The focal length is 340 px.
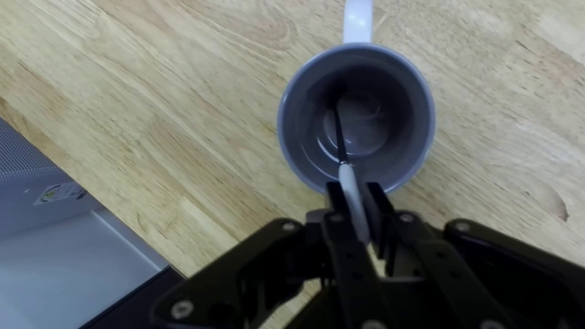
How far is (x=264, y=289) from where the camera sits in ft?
0.356

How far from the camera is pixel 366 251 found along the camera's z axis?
0.100 m

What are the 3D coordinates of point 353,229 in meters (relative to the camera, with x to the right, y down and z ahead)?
(0.021, 0.023, 0.121)

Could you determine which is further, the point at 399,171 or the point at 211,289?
the point at 399,171

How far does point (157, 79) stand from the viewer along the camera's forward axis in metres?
0.338

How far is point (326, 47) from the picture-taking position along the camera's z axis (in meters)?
0.302

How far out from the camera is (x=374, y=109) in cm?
26.5

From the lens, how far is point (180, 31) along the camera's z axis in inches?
12.90

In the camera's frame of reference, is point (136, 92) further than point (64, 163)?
No

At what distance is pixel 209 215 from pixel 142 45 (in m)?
0.185

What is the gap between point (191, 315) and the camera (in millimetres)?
81

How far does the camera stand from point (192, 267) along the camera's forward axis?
0.355 meters

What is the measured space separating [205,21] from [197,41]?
2.0 centimetres

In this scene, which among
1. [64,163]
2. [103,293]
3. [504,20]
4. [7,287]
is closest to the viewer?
[504,20]

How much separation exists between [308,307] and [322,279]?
0.037 meters

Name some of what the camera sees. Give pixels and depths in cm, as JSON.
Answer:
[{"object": "spoon", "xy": [350, 183], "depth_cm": 17.3}]

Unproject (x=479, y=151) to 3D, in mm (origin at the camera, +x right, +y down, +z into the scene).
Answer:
(157, -13, 285)

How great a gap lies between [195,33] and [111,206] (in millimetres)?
207
